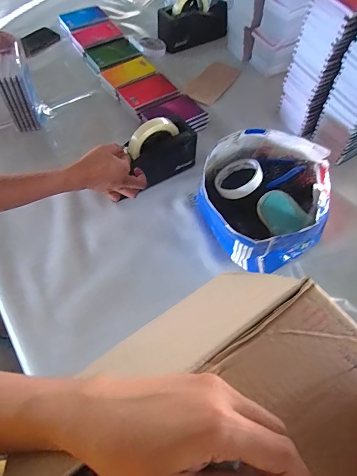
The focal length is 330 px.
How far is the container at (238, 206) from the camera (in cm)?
63.7
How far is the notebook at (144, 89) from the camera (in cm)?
85.9
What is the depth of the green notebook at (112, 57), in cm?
96.4
